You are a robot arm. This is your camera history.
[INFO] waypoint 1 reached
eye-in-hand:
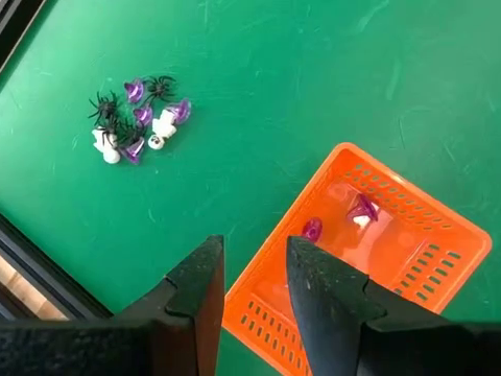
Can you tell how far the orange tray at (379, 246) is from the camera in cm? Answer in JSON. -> {"value_cm": 26.8}
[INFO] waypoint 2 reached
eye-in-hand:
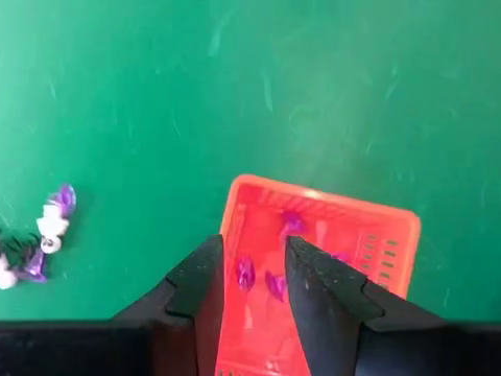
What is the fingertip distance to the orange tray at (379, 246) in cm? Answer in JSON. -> {"value_cm": 15.1}
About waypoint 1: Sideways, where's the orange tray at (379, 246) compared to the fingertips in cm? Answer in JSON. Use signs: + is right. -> {"right_cm": 11.2}
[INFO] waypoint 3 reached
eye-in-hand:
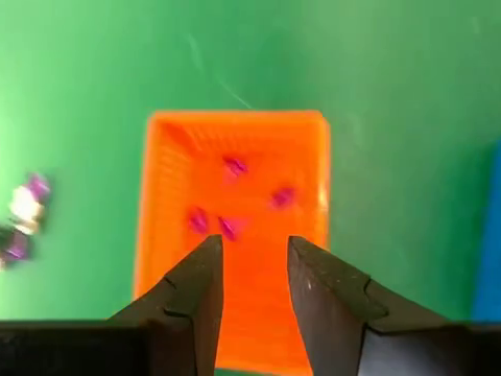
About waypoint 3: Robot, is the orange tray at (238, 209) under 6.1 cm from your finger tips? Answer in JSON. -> {"value": false}
